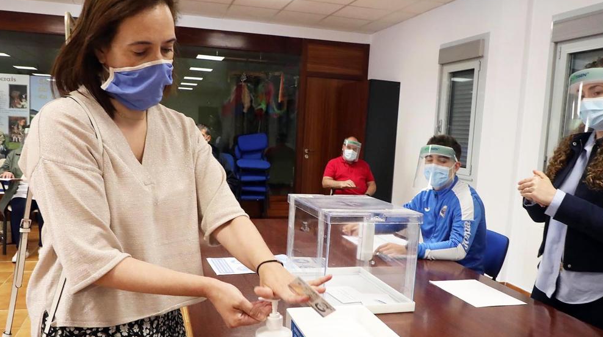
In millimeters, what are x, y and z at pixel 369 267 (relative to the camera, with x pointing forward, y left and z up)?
(1628, -250, -364)

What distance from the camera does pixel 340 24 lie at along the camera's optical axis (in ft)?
19.7

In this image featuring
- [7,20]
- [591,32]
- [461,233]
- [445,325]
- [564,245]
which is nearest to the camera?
[445,325]

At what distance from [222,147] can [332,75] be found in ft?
6.36

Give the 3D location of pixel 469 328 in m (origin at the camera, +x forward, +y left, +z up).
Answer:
(1.30, -0.49, -0.47)

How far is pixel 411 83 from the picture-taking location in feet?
18.2

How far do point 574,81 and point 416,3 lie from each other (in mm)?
3460

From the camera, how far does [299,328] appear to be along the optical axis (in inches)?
40.6

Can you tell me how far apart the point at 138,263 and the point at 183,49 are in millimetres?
5801

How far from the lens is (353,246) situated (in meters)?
1.61

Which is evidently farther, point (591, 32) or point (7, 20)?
point (7, 20)

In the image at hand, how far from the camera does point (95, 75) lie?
89 centimetres

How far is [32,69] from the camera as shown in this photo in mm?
5662

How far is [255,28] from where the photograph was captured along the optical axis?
243 inches

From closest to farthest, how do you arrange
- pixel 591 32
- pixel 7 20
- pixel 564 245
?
pixel 564 245
pixel 591 32
pixel 7 20

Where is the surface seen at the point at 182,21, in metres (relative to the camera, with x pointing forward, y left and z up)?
(6.00, 1.64, 2.04)

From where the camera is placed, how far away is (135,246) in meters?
0.83

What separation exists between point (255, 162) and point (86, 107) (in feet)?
17.5

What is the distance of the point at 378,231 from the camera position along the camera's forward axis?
5.11 feet

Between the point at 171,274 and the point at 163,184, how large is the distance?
197 mm

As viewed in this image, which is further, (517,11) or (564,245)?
(517,11)

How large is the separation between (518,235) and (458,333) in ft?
9.51

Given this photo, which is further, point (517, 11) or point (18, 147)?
point (18, 147)
